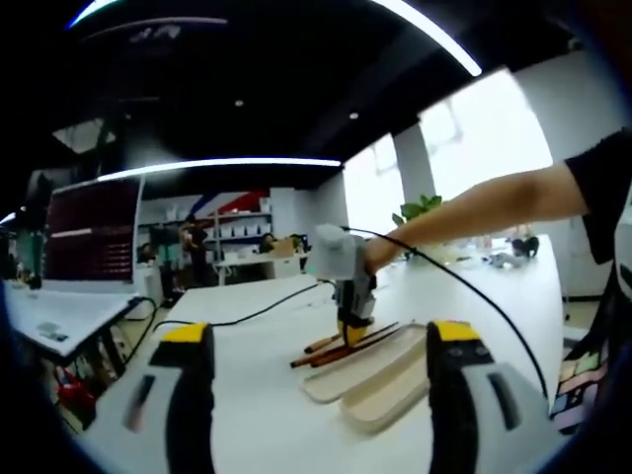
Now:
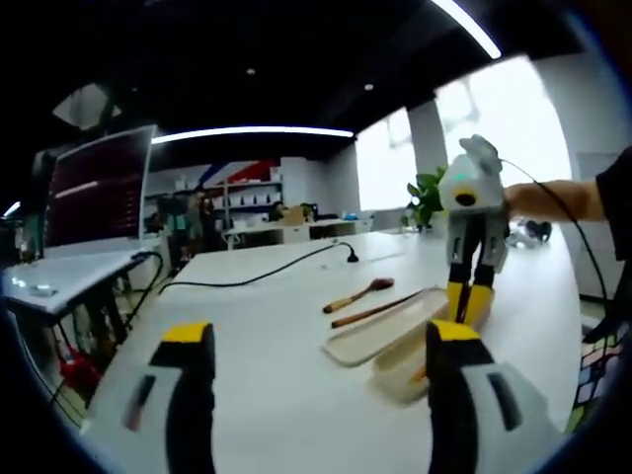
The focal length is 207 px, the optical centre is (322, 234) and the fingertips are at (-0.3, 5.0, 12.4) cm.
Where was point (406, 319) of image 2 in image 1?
[381, 357]
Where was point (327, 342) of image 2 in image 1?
[305, 381]
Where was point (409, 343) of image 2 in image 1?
[381, 379]
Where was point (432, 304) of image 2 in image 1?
[407, 341]
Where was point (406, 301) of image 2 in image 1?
[383, 340]
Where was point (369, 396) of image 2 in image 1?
[340, 430]
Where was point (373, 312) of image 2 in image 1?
[350, 351]
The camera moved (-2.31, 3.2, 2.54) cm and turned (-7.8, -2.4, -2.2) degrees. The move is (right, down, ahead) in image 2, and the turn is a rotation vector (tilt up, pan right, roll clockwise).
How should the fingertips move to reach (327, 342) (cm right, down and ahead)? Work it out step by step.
In image 1: (305, 381)
Lens distortion: too large to triangulate
Estimated depth ≈ 21.9 cm
Right of the camera ≈ 0.6 cm
Down from the camera ≈ 12.6 cm
Offset = (right, down, depth) − fingertips = (0.6, 12.6, 21.9) − (-0.3, 5.0, 12.4) = (0.9, 7.6, 9.5) cm
Is that point where the fingertips would close? no
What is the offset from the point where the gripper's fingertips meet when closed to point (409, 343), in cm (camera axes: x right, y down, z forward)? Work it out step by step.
In image 1: (381, 379)
Lens distortion: too large to triangulate
Estimated depth ≈ 18.5 cm
Right of the camera ≈ 9.3 cm
Down from the camera ≈ 11.6 cm
Offset = (right, down, depth) − fingertips = (9.3, 11.6, 18.5) − (-0.3, 5.0, 12.4) = (9.6, 6.6, 6.1) cm
Is that point where the fingertips would close? no
